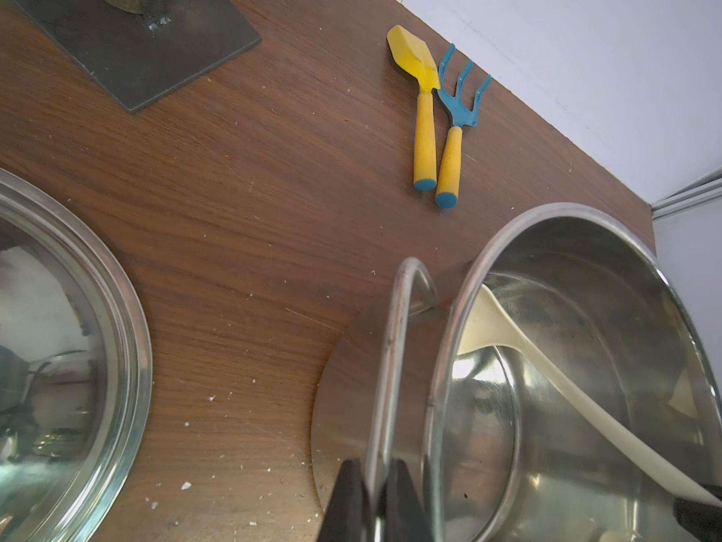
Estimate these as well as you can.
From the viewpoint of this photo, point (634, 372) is 0.226 m away.
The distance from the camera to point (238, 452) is 0.223 m.
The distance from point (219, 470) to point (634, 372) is 0.320 m.
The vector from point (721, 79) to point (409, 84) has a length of 0.495 m.
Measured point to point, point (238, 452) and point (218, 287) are 0.118 m apart.
